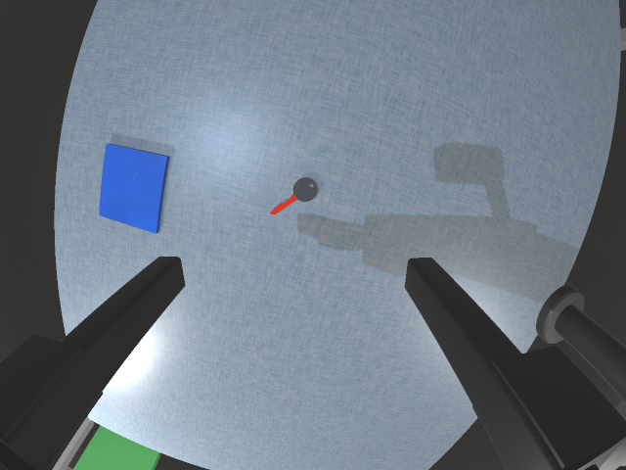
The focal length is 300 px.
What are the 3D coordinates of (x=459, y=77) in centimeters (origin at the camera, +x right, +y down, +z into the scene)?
(14.5, -15.6, 24.0)

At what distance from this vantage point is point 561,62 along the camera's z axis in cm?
22.3

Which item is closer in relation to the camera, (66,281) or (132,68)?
(132,68)

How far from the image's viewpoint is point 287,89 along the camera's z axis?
0.25 m

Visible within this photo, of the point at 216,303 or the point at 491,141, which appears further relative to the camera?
the point at 216,303

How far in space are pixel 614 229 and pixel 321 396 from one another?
2.09m

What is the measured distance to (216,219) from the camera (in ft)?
0.93

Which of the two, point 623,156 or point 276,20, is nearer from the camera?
point 276,20

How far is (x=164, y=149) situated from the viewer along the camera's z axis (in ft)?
0.86

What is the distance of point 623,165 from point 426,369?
6.545 feet

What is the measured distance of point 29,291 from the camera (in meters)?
1.30

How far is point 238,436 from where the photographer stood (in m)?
0.38

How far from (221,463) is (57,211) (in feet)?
1.64

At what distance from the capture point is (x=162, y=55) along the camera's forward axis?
233 millimetres

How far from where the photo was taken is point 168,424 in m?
0.38

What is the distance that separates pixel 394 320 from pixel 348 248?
0.10 metres

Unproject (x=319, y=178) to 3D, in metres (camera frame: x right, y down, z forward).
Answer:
(0.006, -0.052, 0.271)
